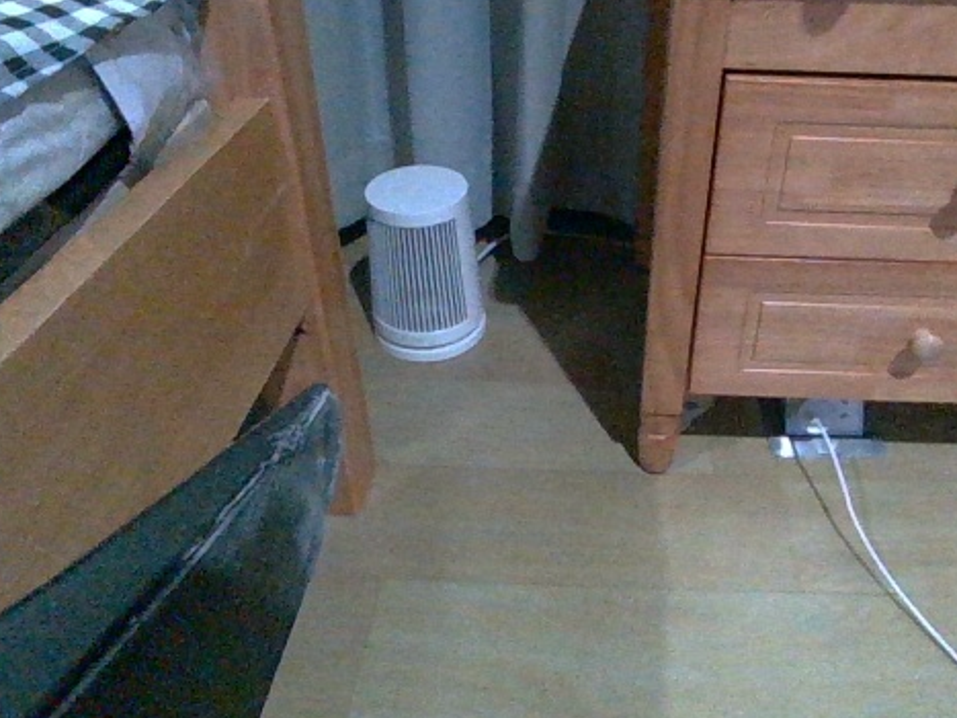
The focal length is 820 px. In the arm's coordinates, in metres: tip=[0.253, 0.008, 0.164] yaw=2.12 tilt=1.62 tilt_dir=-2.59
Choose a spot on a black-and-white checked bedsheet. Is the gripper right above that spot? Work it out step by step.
Black-and-white checked bedsheet: pixel (29, 1)
Where the gripper would land: below the image
Error right in the image ≈ -0.265 m
Error up in the image ≈ 0.299 m
Image right, in the arm's axes = (cos(yaw), sin(yaw)) = (cos(2.12), sin(2.12)) = (-0.522, 0.853)
Image up, in the arm's axes = (-sin(yaw), cos(yaw)) = (-0.853, -0.522)
Move = error right · image right + error up · image up = -0.265 · (-0.522, 0.853) + 0.299 · (-0.853, -0.522) = (-0.117, -0.382) m
New position = tip + move = (0.253, 0.008) + (-0.117, -0.382) = (0.136, -0.374) m
Distance to move = √((-0.117)² + (-0.382)²) = 0.400 m
Lined up (within 0.02 m)? 0.400 ≥ 0.02, so no
